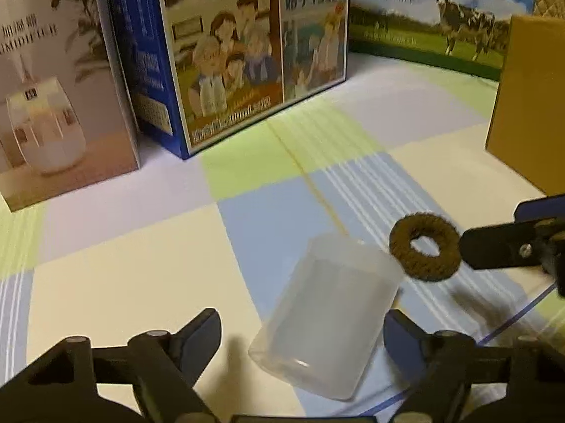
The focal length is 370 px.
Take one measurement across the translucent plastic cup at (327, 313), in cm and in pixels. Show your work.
Physical size ≈ 7.6 cm
Edges: (295, 385), (361, 242)
Size in the image = √((361 − 295)² + (385 − 242)²) = 157 px
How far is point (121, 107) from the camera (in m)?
0.251
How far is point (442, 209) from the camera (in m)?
0.251
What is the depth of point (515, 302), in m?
0.192
